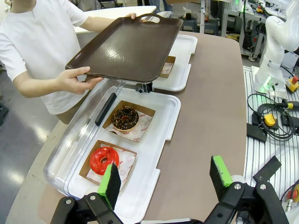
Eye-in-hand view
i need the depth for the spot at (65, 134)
38.9 cm.
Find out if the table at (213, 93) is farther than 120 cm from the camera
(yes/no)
No.
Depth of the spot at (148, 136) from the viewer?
54.7 cm.
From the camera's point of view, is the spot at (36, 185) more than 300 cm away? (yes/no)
No.
